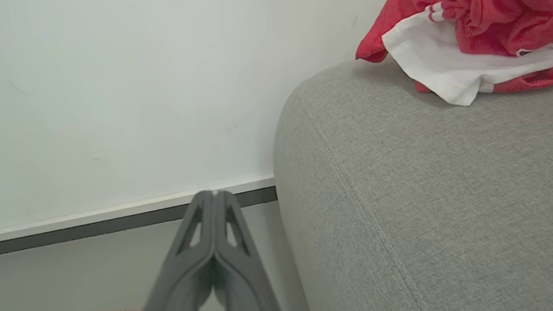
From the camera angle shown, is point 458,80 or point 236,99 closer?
point 458,80

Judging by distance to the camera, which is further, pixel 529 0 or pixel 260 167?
pixel 260 167

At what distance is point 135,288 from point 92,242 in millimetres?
194

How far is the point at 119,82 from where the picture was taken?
58.0 cm

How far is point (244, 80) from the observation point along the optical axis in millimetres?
627

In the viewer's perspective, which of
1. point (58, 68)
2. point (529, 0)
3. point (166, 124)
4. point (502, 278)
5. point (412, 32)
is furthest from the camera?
point (166, 124)

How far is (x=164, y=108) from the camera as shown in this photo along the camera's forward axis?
0.622 meters

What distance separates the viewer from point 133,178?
27.16 inches

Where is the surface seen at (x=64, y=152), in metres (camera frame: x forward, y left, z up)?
(0.625, 0.414, 0.008)

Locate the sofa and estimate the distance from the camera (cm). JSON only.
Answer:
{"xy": [476, 216], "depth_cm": 24.5}

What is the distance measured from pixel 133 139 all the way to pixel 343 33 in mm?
422

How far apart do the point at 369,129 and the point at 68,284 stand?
2.137 feet

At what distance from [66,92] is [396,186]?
0.555 m

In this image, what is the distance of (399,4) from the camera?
15.16 inches

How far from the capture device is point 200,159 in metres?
0.698

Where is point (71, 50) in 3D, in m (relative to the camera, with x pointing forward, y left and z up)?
(0.534, 0.335, 0.175)

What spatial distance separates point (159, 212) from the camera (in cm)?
74.2

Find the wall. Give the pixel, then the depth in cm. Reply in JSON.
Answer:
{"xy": [13, 38], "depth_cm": 50.4}

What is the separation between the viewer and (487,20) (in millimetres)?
306
